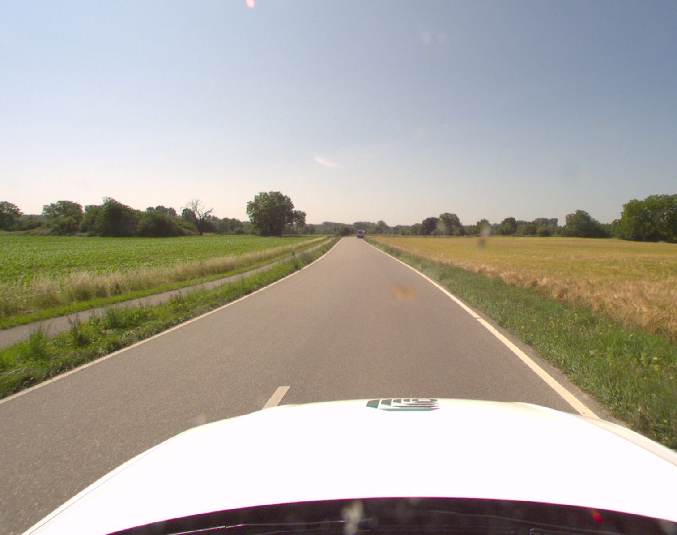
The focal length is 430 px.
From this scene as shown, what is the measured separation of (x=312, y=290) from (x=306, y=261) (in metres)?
12.7

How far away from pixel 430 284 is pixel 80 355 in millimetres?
10188

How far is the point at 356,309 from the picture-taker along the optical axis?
9.67 metres

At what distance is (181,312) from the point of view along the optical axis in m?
9.92

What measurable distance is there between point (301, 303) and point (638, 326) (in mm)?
7341

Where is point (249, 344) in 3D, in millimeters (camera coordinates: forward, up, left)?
(6919, -1126, 1285)

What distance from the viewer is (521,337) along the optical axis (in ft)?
20.5

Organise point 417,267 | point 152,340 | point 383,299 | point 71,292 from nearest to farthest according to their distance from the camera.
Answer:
point 152,340, point 383,299, point 71,292, point 417,267

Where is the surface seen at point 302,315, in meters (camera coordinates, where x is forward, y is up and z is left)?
(9.30, -0.96, 0.69)

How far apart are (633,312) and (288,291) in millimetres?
9669

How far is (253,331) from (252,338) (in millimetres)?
605

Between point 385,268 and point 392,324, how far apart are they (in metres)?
14.5

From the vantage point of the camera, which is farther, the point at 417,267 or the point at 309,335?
the point at 417,267

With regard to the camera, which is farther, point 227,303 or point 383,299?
point 227,303

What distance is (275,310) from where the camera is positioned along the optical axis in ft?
33.8

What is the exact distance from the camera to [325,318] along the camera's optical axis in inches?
341

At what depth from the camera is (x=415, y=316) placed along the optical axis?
8.53 meters

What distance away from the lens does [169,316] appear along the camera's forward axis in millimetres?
9415

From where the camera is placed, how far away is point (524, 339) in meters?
6.13

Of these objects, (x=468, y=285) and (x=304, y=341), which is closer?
(x=304, y=341)

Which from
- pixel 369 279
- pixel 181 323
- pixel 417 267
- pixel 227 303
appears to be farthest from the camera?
pixel 417 267

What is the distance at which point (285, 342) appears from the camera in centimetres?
700

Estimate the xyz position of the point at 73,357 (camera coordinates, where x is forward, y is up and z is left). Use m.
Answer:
(6.54, -1.18, 3.52)
